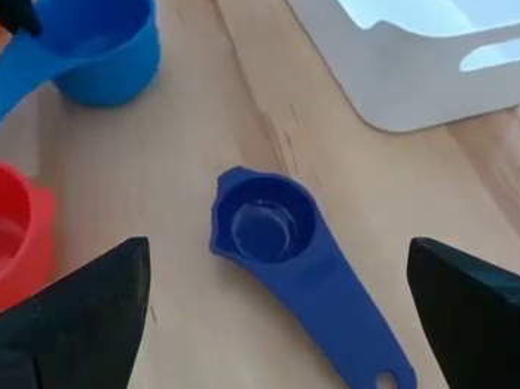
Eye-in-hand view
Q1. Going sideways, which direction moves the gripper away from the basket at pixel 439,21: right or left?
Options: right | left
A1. left

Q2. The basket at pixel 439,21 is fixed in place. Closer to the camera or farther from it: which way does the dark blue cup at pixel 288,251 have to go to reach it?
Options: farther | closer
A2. farther

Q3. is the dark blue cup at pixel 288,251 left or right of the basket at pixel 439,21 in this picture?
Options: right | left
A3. left

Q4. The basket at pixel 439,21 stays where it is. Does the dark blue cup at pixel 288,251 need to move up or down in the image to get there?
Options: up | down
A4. up

